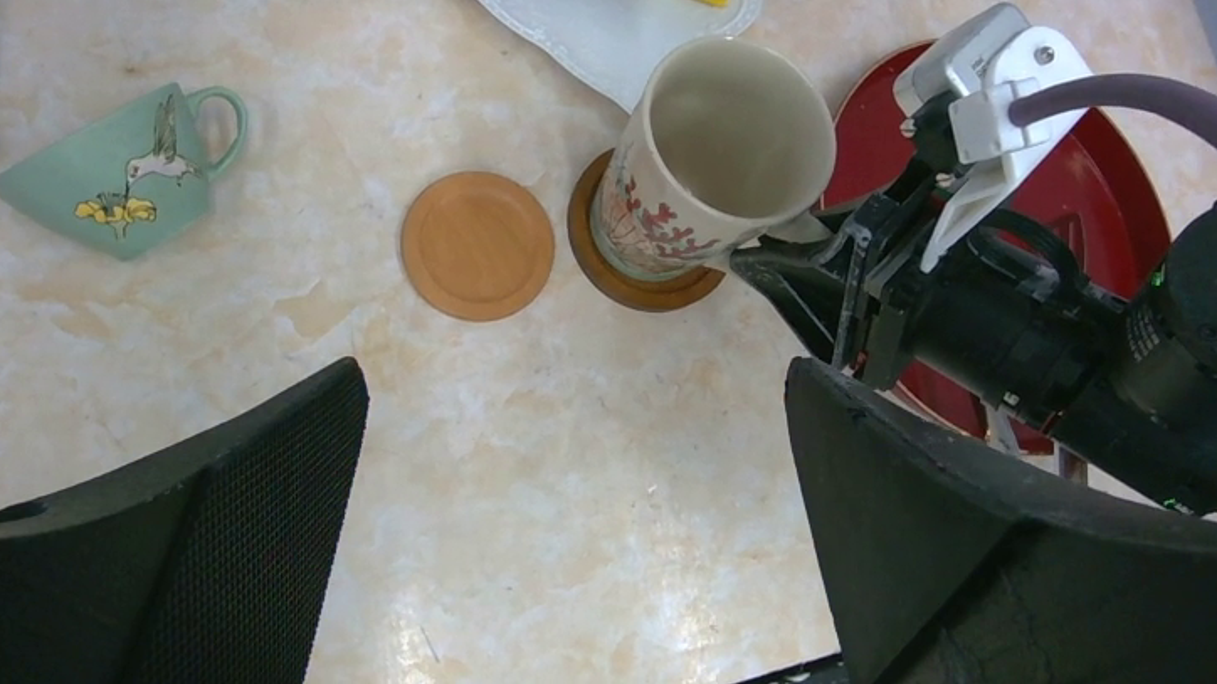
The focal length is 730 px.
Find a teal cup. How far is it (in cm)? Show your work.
Pixel: (115, 185)
Endpoints: (44, 226), (246, 119)
Span in pixels = sqrt((246 - 44)**2 + (226 - 119)**2) = 229 px
Real span ~ 11.4 cm
Distance = focal length * real span / span in pixels = 730 * 11.4 / 229 = 36.3 cm
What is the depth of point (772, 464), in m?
0.449
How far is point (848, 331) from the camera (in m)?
0.300
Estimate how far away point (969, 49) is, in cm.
21.7
